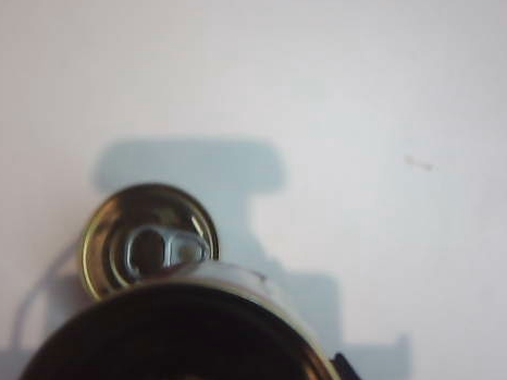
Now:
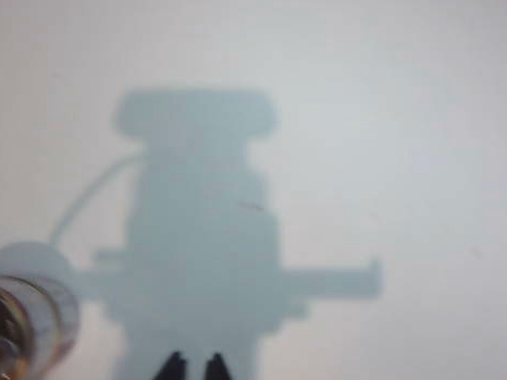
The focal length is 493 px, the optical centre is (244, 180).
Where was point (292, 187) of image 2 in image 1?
[468, 153]
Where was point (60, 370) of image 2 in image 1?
hidden
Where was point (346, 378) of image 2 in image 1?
out of view
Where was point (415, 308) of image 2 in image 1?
out of view
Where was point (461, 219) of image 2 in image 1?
out of view
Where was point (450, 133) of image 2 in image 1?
out of view
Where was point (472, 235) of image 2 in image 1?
out of view
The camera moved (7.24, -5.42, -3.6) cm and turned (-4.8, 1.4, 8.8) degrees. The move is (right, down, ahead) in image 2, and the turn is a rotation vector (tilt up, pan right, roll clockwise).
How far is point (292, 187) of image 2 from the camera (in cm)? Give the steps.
In image 1: (468, 153)
Lens distortion: small
With the camera's turn undone = (468, 153) rotated by (4.8, -1.4, -8.8) degrees = (446, 79)
Disparity in x = 446 − 292 = 154 px
Pixels from centre = 446 − 244 = 202 px
Depth = (focal length × move right − pixels from centre × move ahead) ÷ disparity = (493 × 7.24 − 202 × (-3.6)) ÷ 154 = (3569.32 − (-727.2)) ÷ 154 = 4296.52 ÷ 154 = 27.9 cm
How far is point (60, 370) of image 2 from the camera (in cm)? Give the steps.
In image 1: hidden, so can't triangulate
Depth ≈ 26.2 cm
